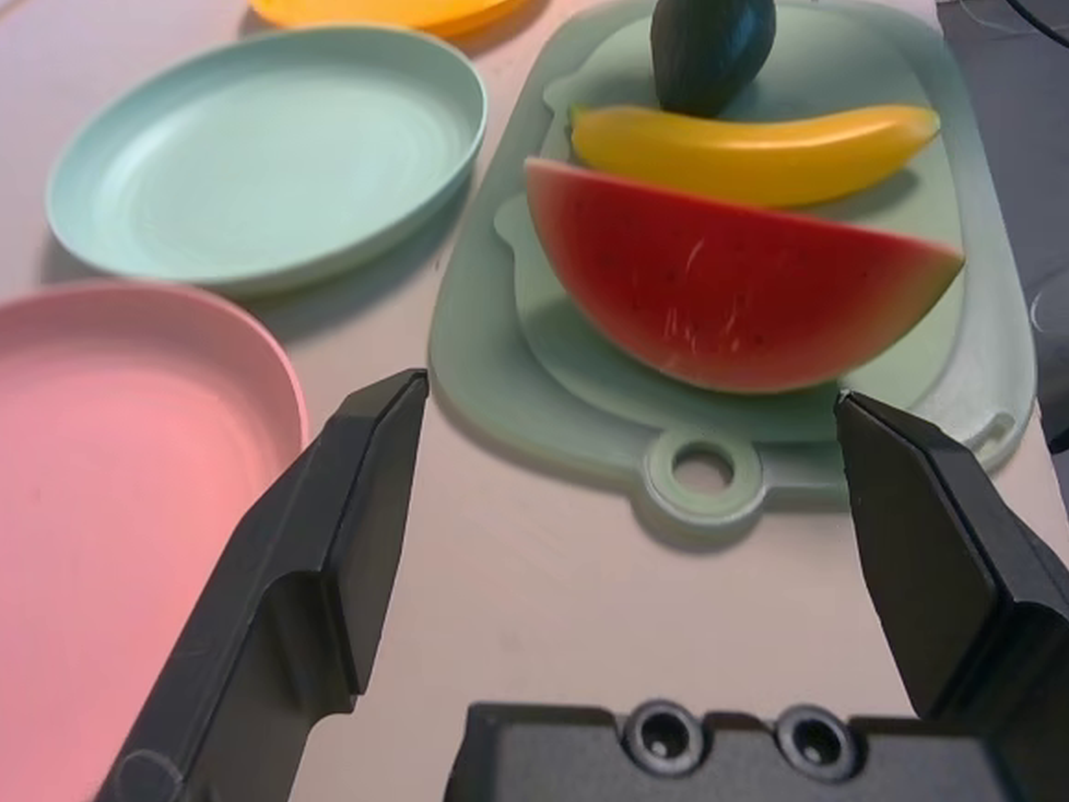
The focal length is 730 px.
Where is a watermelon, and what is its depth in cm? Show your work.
Pixel: (732, 299)
Opposite edges: (548, 257), (905, 332)
Size in the image = √((905 - 548)² + (332 - 257)²) = 365 px
Actual size ≈ 10.7 cm
Depth = focal length × actual size / size in the image = 730 × 10.7 / 365 = 21.4 cm
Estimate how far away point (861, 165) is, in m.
0.28
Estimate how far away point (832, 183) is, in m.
0.29
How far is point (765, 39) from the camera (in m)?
0.32
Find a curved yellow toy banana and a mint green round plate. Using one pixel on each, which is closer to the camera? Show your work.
Curved yellow toy banana: pixel (826, 157), depth ≈ 28.1 cm
Mint green round plate: pixel (270, 163), depth ≈ 34.2 cm
Depths: 28.1 < 34.2
Closer to the camera: curved yellow toy banana
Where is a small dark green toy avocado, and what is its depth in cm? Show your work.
Pixel: (712, 34)
Opposite edges: (651, 33), (775, 33)
Size in the image = 775 - 651 = 124 px
Actual size ≈ 5.5 cm
Depth = focal length × actual size / size in the image = 730 × 5.5 / 124 = 32.4 cm
